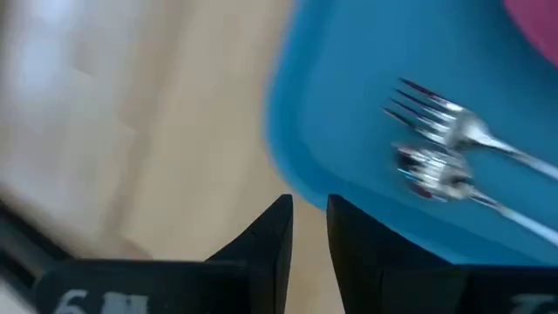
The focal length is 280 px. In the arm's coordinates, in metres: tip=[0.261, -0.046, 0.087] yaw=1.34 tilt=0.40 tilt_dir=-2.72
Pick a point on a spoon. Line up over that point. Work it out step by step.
Spoon: pixel (432, 170)
Going straight down, the gripper lands at: (330, 180)
Gap right in the picture ≈ 0.070 m
Gap up in the picture ≈ 0.008 m
Picture right, in the arm's axes = (cos(yaw), sin(yaw)) = (cos(1.34), sin(1.34)) = (0.229, 0.973)
Picture up, in the arm's axes = (-sin(yaw), cos(yaw)) = (-0.973, 0.229)
Move = gap right × picture right + gap up × picture up = 0.070 × (0.229, 0.973) + 0.008 × (-0.973, 0.229) = (0.008, 0.070) m
Target = tip + move = (0.261, -0.046) + (0.008, 0.070) = (0.269, 0.024) m
Length of the move = √(0.008² + 0.070²) = 0.070 m
Lined up already (within 0.02 m)? 0.070 ≥ 0.02, so no
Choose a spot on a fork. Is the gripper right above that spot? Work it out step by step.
Fork: pixel (436, 118)
Going straight down, the gripper lands at: (330, 180)
Gap right in the picture ≈ 0.071 m
Gap up in the picture ≈ 0.043 m
Picture right, in the arm's axes = (cos(yaw), sin(yaw)) = (cos(1.34), sin(1.34)) = (0.229, 0.973)
Picture up, in the arm's axes = (-sin(yaw), cos(yaw)) = (-0.973, 0.229)
Move = gap right × picture right + gap up × picture up = 0.071 × (0.229, 0.973) + 0.043 × (-0.973, 0.229) = (-0.026, 0.079) m
Target = tip + move = (0.261, -0.046) + (-0.026, 0.079) = (0.235, 0.033) m
Length of the move = √((-0.026)² + 0.079²) = 0.083 m
Lined up (within 0.02 m)? 0.083 ≥ 0.02, so no
